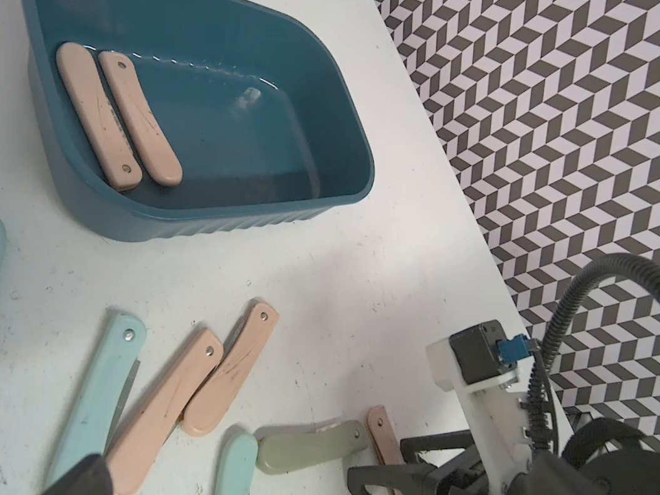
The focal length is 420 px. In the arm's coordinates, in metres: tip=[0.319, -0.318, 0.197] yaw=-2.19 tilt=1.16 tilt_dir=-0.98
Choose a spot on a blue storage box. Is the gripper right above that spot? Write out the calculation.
Blue storage box: at (246, 94)
Going straight down, the gripper lands at: (79, 489)
Gap right in the image ≈ 0.067 m
Gap up in the image ≈ 0.303 m
Image right, in the arm's axes = (cos(yaw), sin(yaw)) = (cos(-2.19), sin(-2.19)) = (-0.580, -0.814)
Image up, in the arm's axes = (-sin(yaw), cos(yaw)) = (0.814, -0.580)
Move = gap right × image right + gap up × image up = 0.067 × (-0.580, -0.814) + 0.303 × (0.814, -0.580) = (0.208, -0.230) m
Goal = tip + move = (0.319, -0.318) + (0.208, -0.230) = (0.527, -0.548) m
Length of the move = √(0.208² + (-0.230)²) = 0.310 m
Lined up (within 0.02 m)? 0.310 ≥ 0.02, so no
